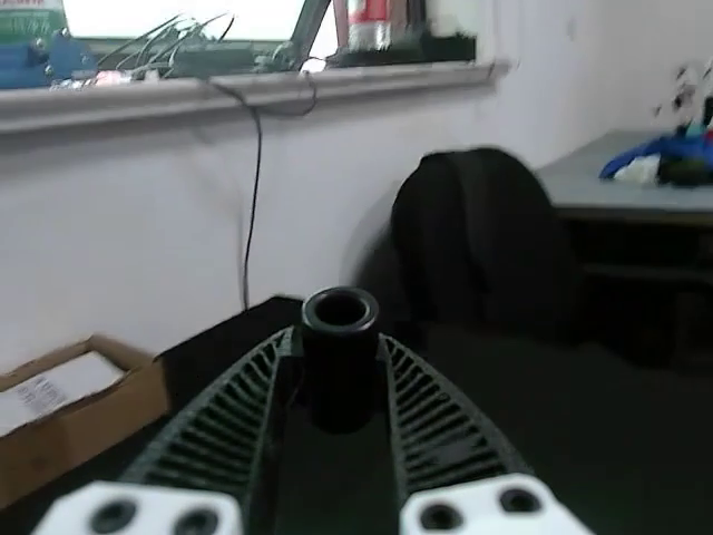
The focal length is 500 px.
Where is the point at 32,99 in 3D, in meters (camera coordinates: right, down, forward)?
(-0.288, -0.144, 0.430)

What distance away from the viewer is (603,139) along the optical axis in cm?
180.4

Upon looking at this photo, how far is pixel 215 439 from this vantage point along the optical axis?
9.2 cm

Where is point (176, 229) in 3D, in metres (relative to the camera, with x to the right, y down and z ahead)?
(-0.228, -0.046, 0.596)

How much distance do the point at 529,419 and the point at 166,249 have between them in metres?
0.435

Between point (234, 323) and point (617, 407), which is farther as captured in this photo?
point (234, 323)

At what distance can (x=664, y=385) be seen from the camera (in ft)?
1.296

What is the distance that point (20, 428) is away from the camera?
0.348 metres

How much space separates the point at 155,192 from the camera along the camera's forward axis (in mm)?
570

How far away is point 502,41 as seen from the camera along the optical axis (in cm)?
122.1

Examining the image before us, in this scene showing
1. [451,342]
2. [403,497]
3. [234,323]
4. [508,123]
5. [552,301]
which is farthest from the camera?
[508,123]

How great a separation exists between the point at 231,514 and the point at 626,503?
296 millimetres

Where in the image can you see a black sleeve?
(337, 372)

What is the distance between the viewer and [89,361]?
0.459m

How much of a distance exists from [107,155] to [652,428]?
0.549 m

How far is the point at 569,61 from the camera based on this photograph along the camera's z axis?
1.535 meters

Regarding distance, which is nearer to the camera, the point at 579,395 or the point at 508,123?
the point at 579,395

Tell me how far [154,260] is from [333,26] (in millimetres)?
516
